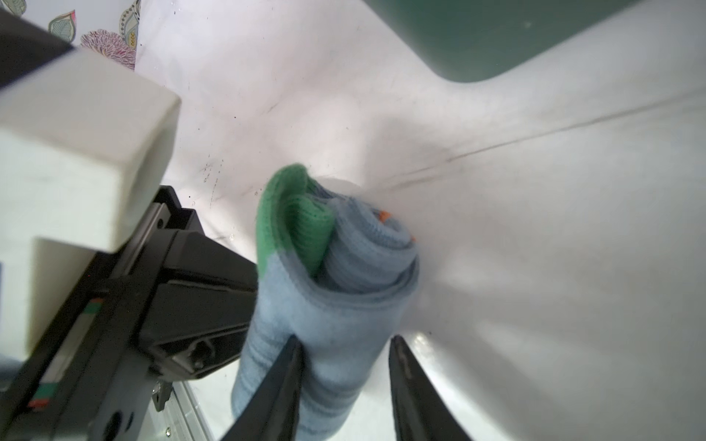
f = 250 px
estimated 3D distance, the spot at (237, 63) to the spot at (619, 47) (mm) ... 231
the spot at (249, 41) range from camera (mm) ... 198
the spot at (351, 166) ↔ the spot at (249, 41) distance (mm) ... 148
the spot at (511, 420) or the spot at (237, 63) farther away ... spot at (237, 63)
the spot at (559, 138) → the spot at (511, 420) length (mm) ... 95
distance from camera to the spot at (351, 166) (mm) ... 131
